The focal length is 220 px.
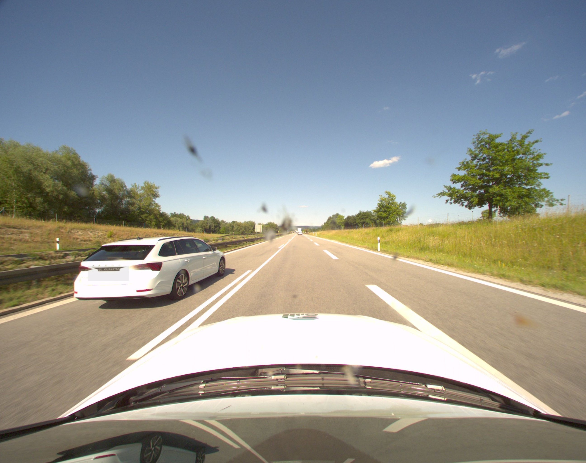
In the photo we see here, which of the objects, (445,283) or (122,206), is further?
(122,206)

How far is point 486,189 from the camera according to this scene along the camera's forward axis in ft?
59.9

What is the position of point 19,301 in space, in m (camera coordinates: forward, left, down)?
(2.31, 2.93, 0.74)

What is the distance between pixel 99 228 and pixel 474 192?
46889 mm

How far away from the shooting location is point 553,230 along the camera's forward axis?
34.5ft

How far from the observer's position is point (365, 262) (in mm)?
10576

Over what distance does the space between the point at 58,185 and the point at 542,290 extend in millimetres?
52673

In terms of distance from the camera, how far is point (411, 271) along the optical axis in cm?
797

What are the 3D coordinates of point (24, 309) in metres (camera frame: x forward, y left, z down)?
(2.20, 2.74, 0.79)

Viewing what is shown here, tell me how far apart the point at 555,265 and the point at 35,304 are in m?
14.0

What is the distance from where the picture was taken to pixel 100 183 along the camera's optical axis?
5315 centimetres

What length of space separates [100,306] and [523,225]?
17811 millimetres

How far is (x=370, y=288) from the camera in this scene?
19.0 feet

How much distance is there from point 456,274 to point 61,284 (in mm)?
9874

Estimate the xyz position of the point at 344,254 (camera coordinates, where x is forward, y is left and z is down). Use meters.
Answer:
(14.22, -3.08, 1.54)

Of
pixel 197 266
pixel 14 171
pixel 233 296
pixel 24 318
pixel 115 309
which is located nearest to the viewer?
pixel 24 318

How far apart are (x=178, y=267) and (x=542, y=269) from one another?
12726mm

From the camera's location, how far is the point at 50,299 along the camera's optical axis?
2481 mm

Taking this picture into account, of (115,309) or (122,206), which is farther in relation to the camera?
(122,206)

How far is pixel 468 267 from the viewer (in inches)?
340

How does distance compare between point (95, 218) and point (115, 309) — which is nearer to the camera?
point (115, 309)

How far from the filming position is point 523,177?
16.7 m

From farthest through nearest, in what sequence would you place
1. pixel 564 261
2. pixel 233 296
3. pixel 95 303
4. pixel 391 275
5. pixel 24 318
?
pixel 564 261, pixel 391 275, pixel 233 296, pixel 95 303, pixel 24 318
